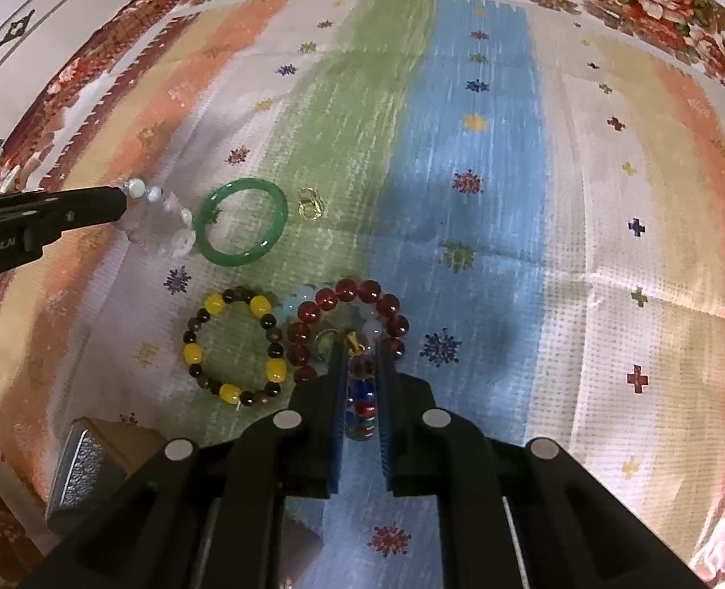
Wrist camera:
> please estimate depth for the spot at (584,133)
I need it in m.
It's roughly 0.237 metres from the lens.
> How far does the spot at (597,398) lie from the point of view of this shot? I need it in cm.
It's about 17.3 centimetres away.
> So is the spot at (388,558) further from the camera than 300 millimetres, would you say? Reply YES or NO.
NO
